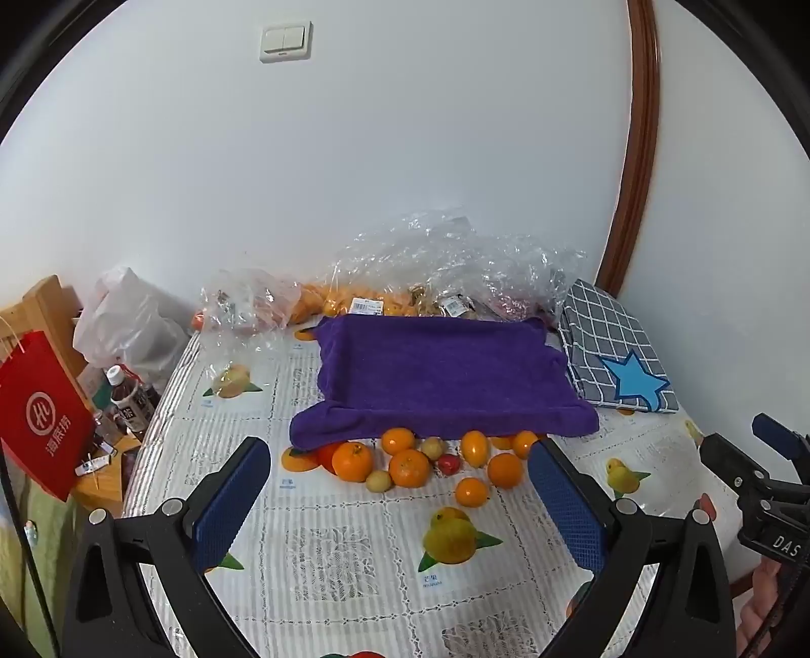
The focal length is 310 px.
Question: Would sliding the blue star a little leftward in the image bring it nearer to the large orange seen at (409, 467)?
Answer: yes

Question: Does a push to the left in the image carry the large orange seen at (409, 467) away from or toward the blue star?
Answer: away from

